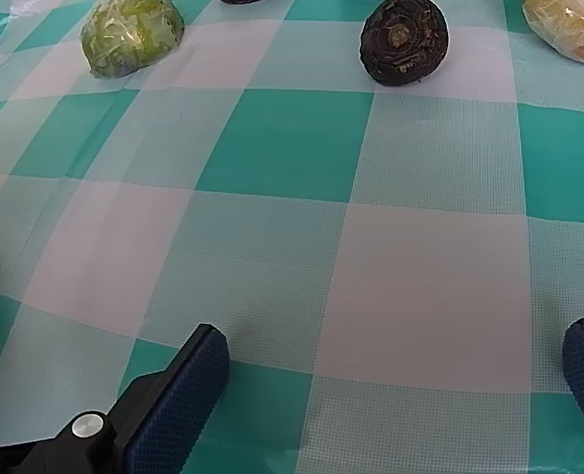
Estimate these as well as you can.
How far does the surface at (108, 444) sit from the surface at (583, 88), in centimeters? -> 20.5 cm
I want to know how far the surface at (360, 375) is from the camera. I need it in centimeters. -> 11.7 cm
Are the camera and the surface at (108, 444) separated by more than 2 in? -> yes
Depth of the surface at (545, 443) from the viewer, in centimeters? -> 9.4 cm
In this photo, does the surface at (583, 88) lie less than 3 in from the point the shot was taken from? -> no
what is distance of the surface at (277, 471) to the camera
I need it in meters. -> 0.107 m
